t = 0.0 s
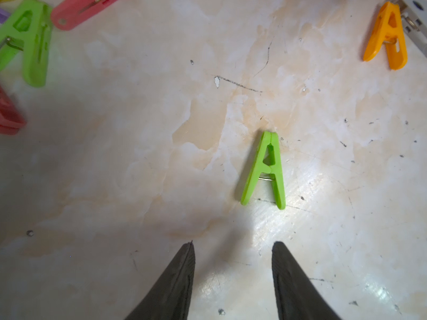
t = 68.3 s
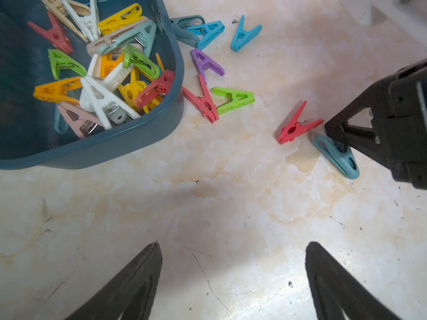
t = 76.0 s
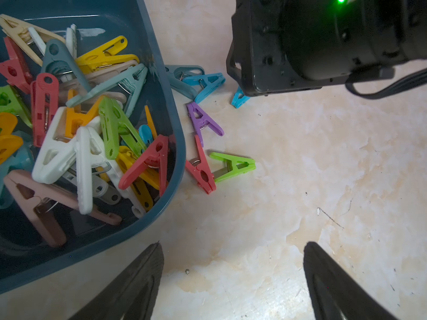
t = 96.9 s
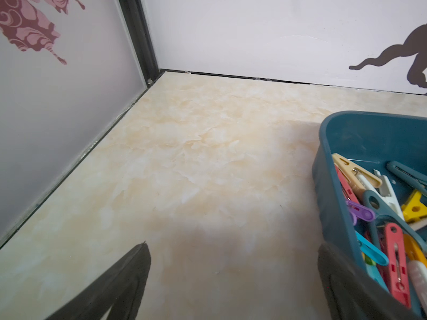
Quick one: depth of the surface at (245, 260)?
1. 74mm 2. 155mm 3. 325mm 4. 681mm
2
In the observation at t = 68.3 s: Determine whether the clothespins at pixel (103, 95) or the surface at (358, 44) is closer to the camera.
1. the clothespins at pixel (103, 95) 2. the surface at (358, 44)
1
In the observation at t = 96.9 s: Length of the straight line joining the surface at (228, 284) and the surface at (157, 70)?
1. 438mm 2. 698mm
1
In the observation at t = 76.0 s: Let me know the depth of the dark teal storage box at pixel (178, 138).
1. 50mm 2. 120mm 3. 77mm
2
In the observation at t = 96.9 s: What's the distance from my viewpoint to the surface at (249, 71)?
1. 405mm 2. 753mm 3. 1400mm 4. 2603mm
1
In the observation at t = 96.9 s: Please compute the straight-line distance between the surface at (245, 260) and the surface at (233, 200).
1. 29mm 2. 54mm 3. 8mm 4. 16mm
2
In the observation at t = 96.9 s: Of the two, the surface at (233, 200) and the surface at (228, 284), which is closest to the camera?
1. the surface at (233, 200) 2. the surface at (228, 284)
2
